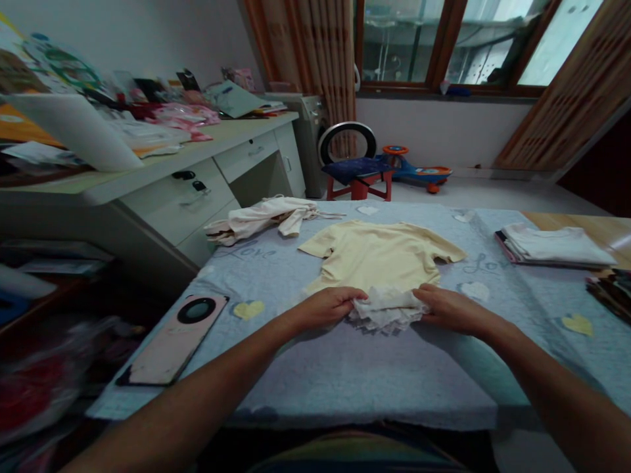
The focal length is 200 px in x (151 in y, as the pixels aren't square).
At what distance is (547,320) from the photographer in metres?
0.291

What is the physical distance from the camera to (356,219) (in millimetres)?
638

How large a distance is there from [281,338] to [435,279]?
1.066 feet

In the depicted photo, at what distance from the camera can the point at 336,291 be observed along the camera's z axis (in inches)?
12.84

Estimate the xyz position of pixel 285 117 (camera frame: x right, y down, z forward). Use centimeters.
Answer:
(-14.1, -80.3, 106.8)

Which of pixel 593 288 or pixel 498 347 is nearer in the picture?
pixel 498 347

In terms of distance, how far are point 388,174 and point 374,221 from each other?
2.703 feet

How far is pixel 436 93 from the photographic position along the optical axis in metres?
1.453

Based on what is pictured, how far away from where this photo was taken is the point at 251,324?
404mm

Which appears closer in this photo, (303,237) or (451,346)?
(451,346)

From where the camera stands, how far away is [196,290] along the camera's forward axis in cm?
48.2

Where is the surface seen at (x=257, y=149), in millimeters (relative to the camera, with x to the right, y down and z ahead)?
(-218, -458, 869)

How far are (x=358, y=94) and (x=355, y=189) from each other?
4.478ft

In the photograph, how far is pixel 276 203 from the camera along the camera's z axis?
0.621 meters

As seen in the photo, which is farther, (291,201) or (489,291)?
(291,201)

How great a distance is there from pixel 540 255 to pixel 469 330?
0.319 metres

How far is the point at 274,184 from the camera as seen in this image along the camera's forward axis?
130.4cm

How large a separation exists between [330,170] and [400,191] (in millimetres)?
885

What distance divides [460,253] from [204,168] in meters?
0.731

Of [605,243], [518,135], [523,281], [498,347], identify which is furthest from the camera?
[518,135]

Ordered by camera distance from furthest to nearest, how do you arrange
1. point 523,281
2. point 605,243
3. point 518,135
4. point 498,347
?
point 518,135 > point 605,243 > point 523,281 > point 498,347

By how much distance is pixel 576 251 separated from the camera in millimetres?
346

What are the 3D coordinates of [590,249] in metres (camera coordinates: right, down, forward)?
(0.627, 0.042, 0.345)
